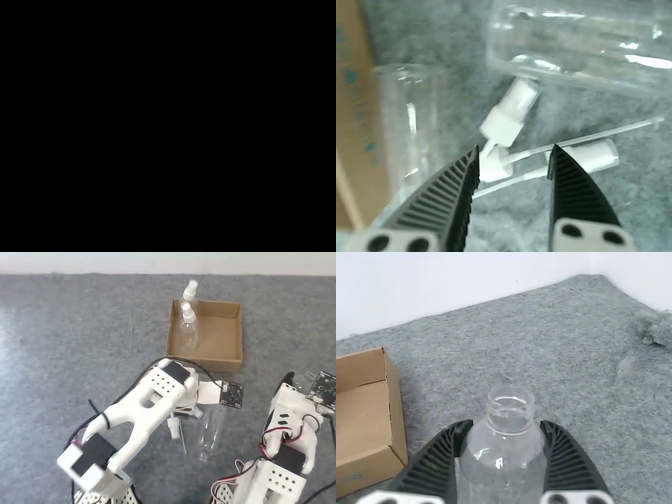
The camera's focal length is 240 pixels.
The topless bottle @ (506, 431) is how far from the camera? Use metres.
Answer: Close to 0.108 m.
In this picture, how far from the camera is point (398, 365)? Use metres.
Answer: 0.371 m, roughly.
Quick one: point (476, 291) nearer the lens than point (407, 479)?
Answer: no
